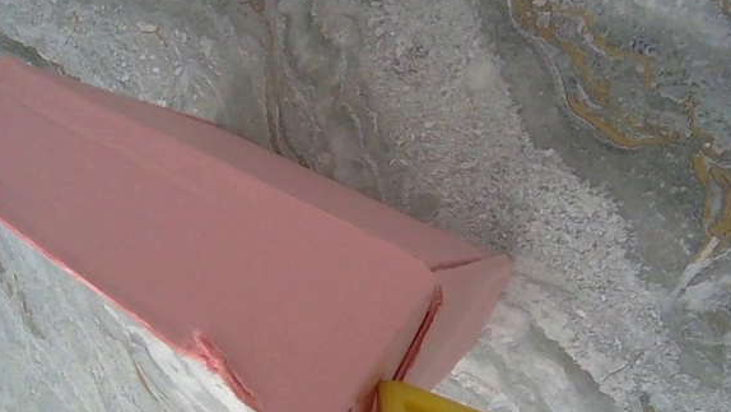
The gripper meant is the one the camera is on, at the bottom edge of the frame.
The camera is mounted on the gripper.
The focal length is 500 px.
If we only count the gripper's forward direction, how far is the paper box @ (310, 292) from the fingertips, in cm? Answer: The along-axis distance from the fingertips to the paper box @ (310, 292) works out to 1.0 cm.
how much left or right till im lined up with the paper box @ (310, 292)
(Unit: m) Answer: The lateral shift required before the jaws line up with the paper box @ (310, 292) is 0.011 m to the left.
